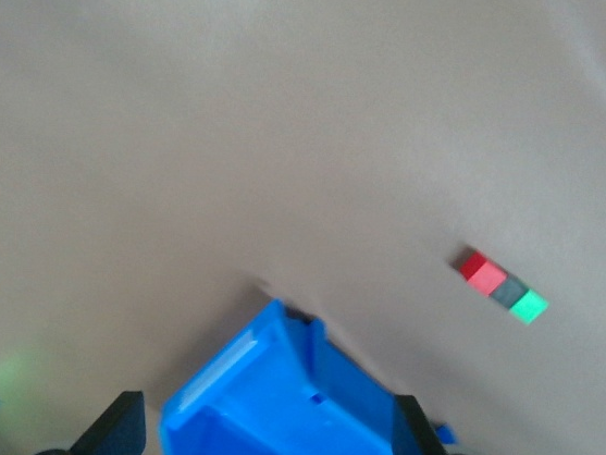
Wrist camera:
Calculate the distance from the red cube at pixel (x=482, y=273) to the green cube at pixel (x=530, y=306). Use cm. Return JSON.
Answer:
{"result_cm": 7.1}
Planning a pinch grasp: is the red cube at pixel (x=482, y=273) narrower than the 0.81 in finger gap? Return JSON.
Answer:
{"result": false}
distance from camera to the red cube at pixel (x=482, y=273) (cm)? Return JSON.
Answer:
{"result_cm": 50.0}
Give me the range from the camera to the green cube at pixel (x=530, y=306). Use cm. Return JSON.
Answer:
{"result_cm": 50.3}
